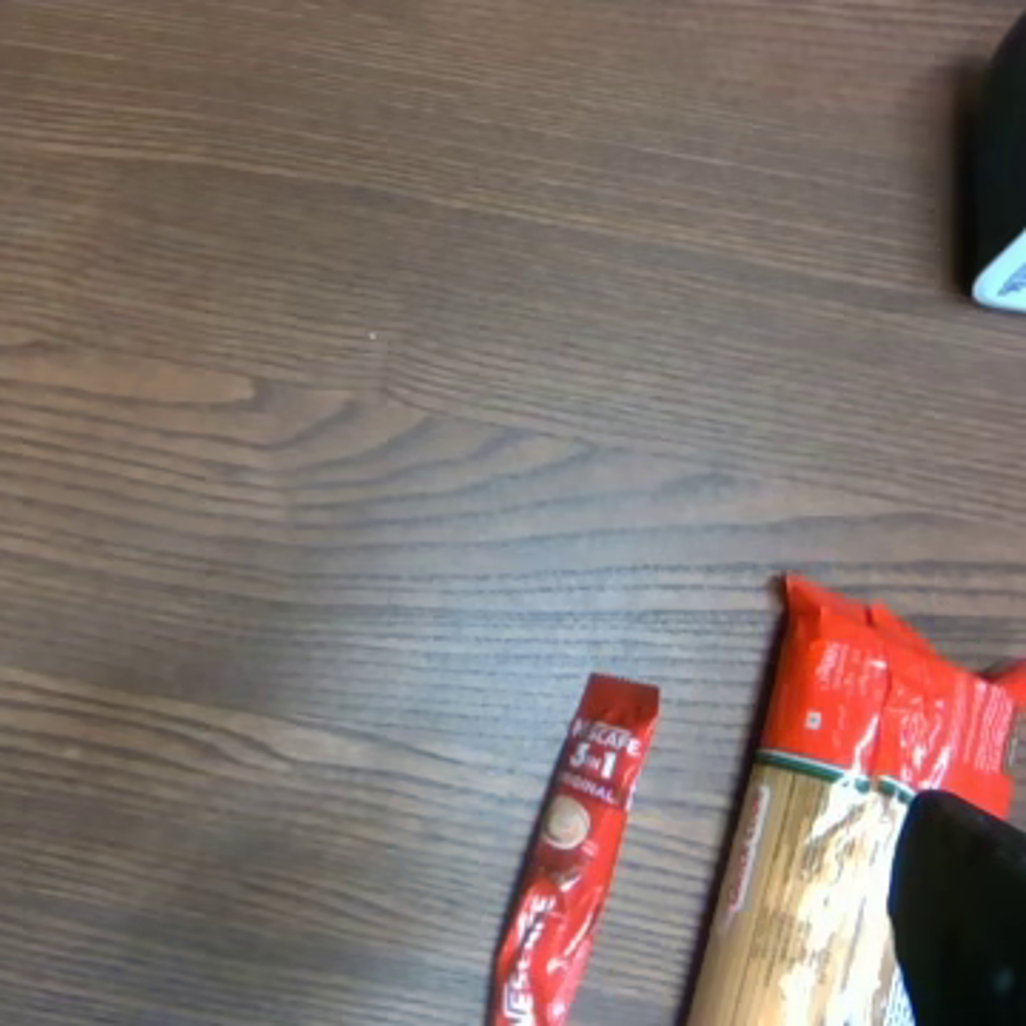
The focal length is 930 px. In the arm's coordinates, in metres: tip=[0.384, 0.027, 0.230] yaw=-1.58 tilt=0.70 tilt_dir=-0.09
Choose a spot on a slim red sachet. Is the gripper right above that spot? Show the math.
Slim red sachet: at (542, 956)
Spot straight below the gripper: (344, 776)
Error right in the image ≈ 0.067 m
Error up in the image ≈ -0.056 m
Image right, in the arm's axes = (cos(yaw), sin(yaw)) = (cos(-1.58), sin(-1.58)) = (-0.009, -1.000)
Image up, in the arm's axes = (-sin(yaw), cos(yaw)) = (1.000, -0.009)
Move = error right * image right + error up * image up = 0.067 * (-0.009, -1.000) + (-0.056) * (1.000, -0.009) = (-0.057, -0.066) m
Goal = tip + move = (0.384, 0.027) + (-0.057, -0.066) = (0.327, -0.039) m
Length of the move = sqrt((-0.057)^2 + (-0.066)^2) = 0.087 m
Lined up (within 0.02 m)? 0.087 >= 0.02, so no
